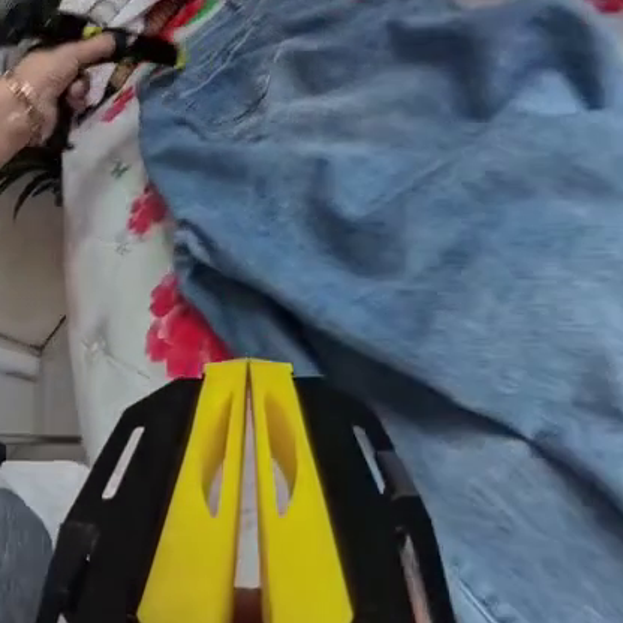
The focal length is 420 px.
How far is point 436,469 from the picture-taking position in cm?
19.2

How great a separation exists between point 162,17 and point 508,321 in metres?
0.85

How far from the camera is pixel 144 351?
0.36 meters

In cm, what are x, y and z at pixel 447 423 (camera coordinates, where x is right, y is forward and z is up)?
(6.8, 20.1, -5.3)

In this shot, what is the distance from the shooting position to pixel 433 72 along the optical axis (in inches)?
11.09

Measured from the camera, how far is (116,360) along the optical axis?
0.38 metres

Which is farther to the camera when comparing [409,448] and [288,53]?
[288,53]

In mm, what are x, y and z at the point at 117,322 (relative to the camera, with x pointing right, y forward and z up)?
(-196, 398, -8)

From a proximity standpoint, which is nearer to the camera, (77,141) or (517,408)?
(517,408)

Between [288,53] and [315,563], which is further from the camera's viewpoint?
[288,53]

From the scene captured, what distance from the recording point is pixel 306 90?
351mm

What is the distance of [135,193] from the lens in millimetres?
484

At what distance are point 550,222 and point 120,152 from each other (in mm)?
574

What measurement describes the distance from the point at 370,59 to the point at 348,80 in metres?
0.03

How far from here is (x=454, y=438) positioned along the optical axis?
0.647 ft

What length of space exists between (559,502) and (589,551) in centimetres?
2.8

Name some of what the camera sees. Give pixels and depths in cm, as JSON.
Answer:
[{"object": "jeans", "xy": [551, 243], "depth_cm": 20.5}]

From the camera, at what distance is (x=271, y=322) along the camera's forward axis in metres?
0.28
